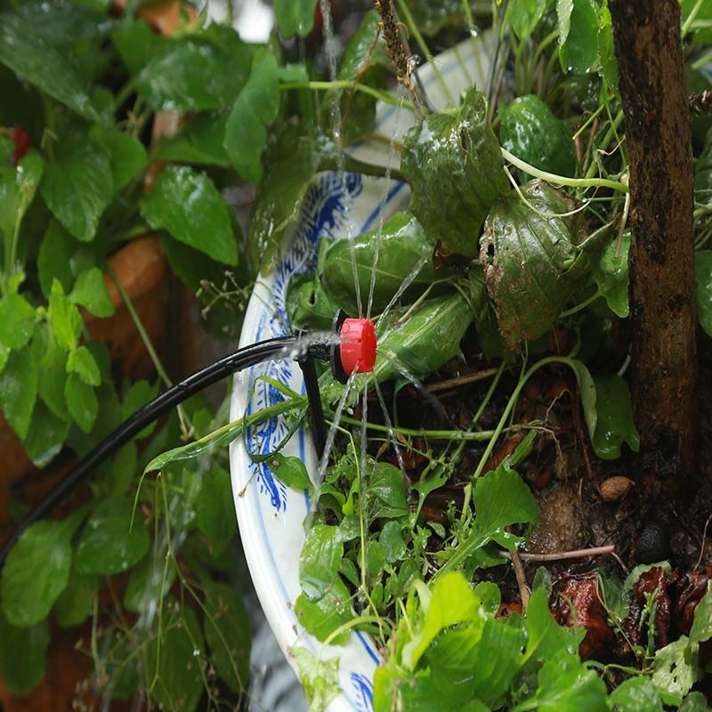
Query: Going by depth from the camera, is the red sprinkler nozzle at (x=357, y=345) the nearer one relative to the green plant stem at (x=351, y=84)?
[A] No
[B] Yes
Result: B
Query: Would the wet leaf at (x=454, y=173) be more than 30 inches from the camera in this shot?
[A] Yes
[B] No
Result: B
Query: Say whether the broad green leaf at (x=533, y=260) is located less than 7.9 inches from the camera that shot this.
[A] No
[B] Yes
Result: A
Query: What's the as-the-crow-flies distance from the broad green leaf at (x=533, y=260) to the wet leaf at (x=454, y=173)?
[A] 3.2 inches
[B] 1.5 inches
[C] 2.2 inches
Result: B
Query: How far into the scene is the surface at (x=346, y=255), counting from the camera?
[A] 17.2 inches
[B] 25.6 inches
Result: A
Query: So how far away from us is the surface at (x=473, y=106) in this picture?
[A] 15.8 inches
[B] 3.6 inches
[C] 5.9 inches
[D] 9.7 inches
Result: A
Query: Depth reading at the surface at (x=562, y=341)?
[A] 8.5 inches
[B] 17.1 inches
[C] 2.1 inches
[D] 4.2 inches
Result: B
